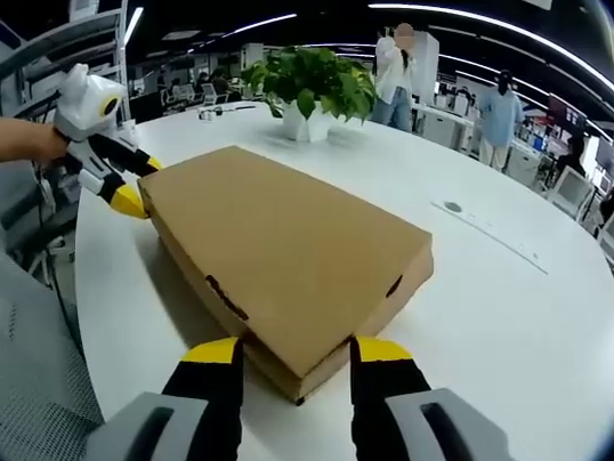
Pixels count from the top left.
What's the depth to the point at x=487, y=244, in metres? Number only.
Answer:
0.327
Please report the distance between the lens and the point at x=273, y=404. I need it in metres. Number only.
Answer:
0.148
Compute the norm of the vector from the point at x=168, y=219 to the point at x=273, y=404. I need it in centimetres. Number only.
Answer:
17.1
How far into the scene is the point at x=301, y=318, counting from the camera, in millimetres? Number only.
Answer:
111
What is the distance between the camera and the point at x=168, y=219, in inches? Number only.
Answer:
6.9
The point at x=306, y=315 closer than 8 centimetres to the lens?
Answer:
No.
